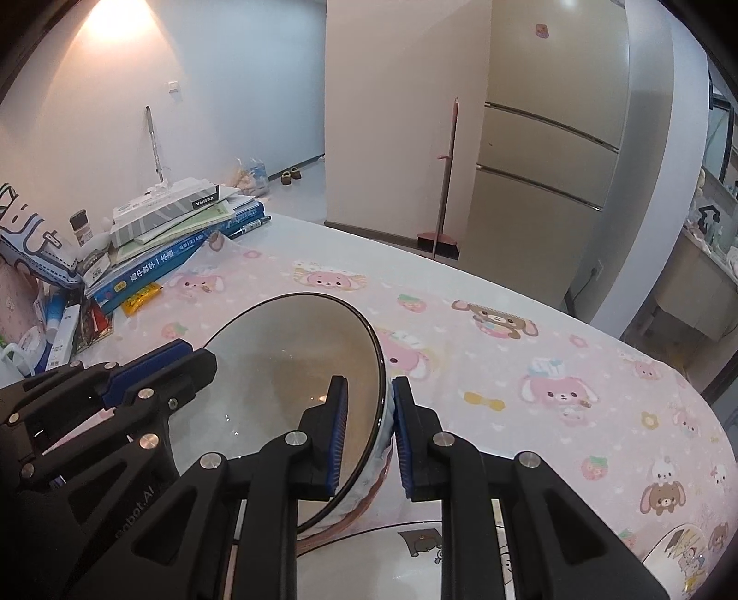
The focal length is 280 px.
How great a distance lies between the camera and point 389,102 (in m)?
1.210

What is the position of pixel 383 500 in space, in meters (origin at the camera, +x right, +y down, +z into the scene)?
(0.010, 0.118, 0.149)

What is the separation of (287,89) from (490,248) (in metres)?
2.870

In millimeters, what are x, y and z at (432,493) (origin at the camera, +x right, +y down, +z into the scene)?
(17, 49, 64)

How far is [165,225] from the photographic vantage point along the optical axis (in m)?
0.313

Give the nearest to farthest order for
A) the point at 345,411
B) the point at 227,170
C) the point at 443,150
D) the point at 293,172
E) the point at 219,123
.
the point at 345,411
the point at 443,150
the point at 219,123
the point at 227,170
the point at 293,172

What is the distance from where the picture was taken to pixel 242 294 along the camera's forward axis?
287 millimetres

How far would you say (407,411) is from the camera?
91mm

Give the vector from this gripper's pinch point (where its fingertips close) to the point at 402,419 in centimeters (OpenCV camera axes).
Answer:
(1.0, -0.1, -4.1)

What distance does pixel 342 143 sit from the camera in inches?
58.11

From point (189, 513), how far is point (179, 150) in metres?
2.516

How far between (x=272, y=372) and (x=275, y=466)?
0.088 metres

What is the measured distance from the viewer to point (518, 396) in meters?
0.207

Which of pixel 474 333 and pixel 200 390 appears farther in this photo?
pixel 474 333

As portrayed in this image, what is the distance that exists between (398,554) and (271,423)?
4.12 inches

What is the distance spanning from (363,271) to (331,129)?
5.057ft

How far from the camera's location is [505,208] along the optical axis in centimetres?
92.0

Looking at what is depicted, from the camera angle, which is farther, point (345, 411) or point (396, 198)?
point (396, 198)

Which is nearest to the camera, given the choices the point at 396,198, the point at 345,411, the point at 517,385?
the point at 345,411

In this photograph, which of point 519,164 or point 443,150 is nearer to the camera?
point 519,164

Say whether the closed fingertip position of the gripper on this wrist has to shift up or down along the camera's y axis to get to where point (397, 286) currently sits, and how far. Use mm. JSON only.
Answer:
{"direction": "up", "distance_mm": 63}

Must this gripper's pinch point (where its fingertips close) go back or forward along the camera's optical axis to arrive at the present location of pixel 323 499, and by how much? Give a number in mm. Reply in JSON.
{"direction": "back", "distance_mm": 66}

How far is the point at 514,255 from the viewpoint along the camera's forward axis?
40.22 inches

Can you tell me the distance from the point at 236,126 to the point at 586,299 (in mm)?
3033

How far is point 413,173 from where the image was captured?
1.422 metres

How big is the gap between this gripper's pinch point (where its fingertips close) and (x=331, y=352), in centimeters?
2.6

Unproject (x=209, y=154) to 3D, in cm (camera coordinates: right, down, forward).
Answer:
(-138.6, -136.4, 190.0)
